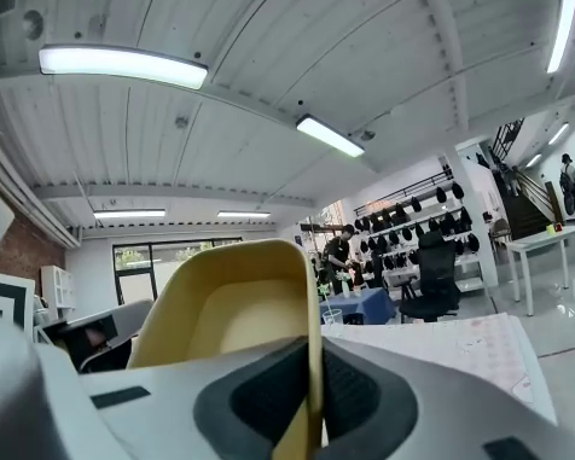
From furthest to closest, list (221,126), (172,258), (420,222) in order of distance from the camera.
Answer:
(172,258)
(420,222)
(221,126)

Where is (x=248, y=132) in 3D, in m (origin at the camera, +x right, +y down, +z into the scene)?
(-0.541, -1.308, 2.322)

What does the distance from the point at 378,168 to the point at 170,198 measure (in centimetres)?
429.8

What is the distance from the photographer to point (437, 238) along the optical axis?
1.601m

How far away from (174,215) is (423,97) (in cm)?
533.3

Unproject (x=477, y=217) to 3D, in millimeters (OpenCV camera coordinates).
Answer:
(3112, -277, 2096)

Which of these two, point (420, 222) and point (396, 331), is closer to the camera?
point (396, 331)

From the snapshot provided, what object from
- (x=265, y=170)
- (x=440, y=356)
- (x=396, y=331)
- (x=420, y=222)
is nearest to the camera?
(x=440, y=356)

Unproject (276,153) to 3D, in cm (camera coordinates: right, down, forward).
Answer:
(-20.1, -124.1, 290.8)

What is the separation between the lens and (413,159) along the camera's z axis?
10.223 feet

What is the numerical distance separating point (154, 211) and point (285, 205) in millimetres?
2912

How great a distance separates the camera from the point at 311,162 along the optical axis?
3.334 metres

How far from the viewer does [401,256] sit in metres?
2.902

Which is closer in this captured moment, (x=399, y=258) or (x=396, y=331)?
(x=396, y=331)

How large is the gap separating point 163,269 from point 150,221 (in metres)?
1.299

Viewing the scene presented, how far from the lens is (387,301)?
191.1 centimetres

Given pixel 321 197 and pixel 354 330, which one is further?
pixel 321 197

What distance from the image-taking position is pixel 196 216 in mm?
4597

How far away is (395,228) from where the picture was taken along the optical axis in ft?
9.705

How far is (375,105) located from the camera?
2093 mm

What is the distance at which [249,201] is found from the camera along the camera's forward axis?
159.17 inches

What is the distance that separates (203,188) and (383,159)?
148.21 inches

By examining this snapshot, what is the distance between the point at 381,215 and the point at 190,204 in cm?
397.5
